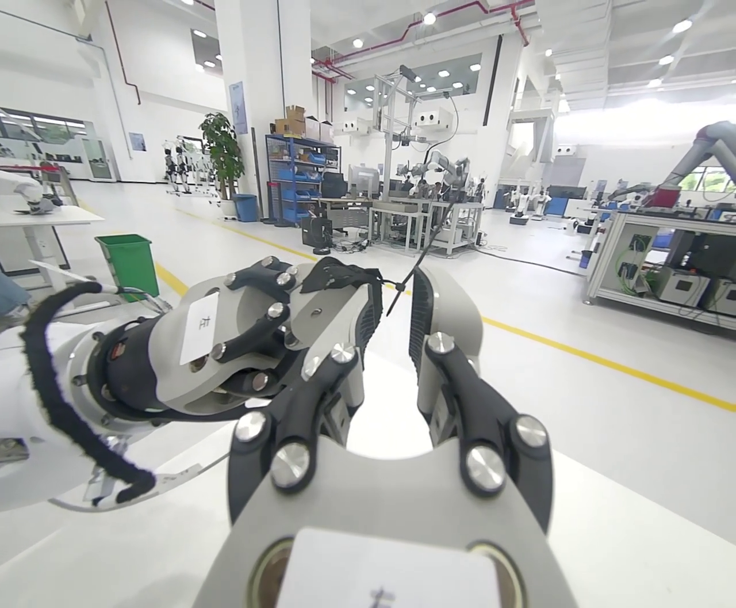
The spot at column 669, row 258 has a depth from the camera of 248.1 cm.
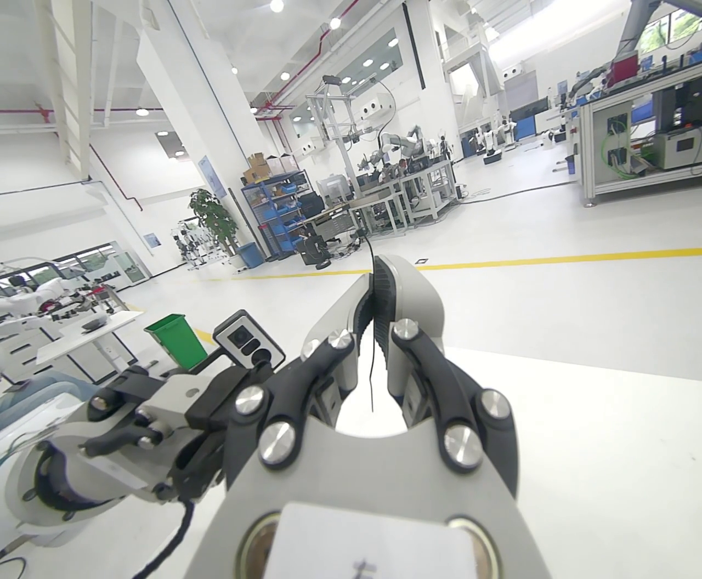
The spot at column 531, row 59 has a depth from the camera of 501.0 cm.
